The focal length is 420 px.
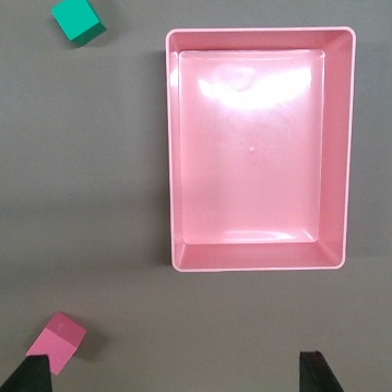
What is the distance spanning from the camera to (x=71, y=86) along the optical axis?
2.107ft

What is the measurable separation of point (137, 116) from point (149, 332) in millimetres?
359

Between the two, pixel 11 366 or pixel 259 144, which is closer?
pixel 259 144

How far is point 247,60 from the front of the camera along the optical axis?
63.0 centimetres

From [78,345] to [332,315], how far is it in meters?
0.42

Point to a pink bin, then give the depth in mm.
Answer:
(340, 149), 586 mm

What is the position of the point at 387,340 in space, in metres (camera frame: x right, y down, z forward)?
(0.329, 0.247, 0.709)

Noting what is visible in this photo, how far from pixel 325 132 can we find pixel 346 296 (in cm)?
27.5

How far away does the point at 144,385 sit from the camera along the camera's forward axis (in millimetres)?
730

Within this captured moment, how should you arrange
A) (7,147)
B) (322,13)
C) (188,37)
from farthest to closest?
1. (7,147)
2. (322,13)
3. (188,37)

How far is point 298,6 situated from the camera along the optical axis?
617 mm

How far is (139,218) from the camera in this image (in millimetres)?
677

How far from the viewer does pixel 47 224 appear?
0.68 meters

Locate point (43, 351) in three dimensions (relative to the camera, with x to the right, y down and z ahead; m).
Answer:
(-0.240, 0.245, 0.659)

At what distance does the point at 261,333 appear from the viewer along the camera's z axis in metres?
0.71

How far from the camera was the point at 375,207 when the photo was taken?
0.67 meters

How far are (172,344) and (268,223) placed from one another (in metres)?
0.26
